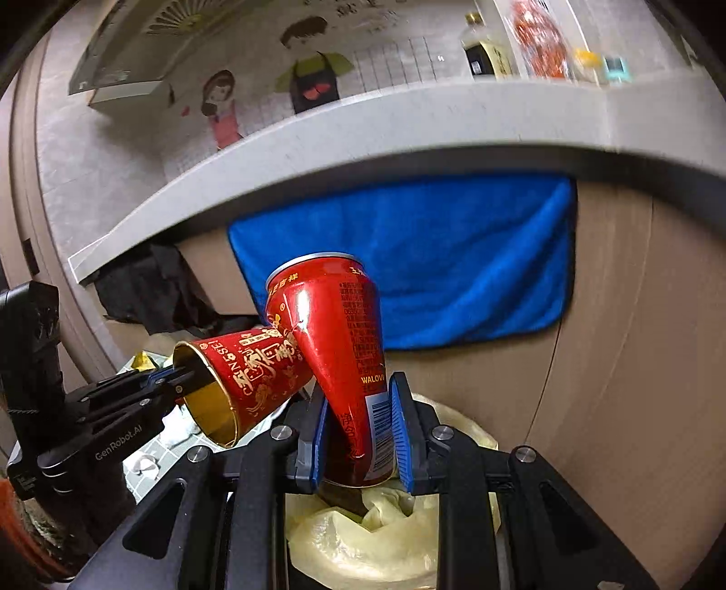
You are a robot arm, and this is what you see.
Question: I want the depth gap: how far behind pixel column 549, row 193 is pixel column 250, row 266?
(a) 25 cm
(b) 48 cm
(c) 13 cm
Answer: (c) 13 cm

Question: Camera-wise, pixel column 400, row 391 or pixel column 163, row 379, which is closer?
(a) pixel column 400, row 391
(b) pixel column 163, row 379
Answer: (a) pixel column 400, row 391

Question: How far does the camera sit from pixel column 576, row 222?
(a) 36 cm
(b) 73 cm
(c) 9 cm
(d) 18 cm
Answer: (d) 18 cm

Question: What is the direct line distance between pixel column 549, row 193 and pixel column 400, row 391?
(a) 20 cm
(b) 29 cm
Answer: (a) 20 cm

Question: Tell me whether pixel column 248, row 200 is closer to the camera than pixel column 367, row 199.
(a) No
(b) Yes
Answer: (a) No

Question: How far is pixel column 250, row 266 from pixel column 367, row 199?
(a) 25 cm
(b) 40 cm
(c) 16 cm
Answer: (c) 16 cm

